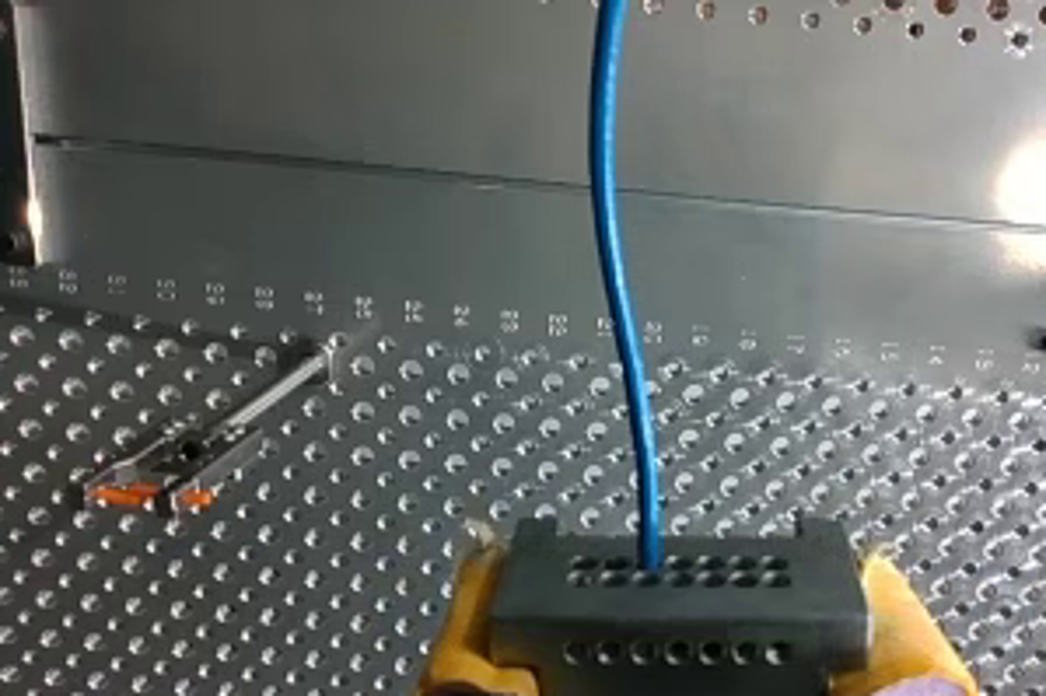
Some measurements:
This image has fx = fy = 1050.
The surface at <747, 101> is 0.0 centimeters above the table.
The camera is 42.9 centimeters above the table.
